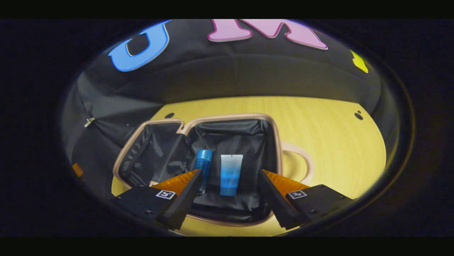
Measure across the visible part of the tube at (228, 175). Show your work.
Actual size ~ 4.2 cm
Endpoints: (220, 175), (240, 175)
Size in pixels = 240 - 220 = 20 px
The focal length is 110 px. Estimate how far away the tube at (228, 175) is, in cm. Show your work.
Depth = focal length * actual size / size in pixels = 110 * 4.2 / 20 = 23.1 cm
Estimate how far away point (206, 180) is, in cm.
21.8
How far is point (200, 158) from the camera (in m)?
0.239
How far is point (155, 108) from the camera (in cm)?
53.7
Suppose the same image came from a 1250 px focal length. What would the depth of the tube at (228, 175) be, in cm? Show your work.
Depth = focal length * actual size / size in pixels = 1250 * 4.2 / 20 = 262.5 cm
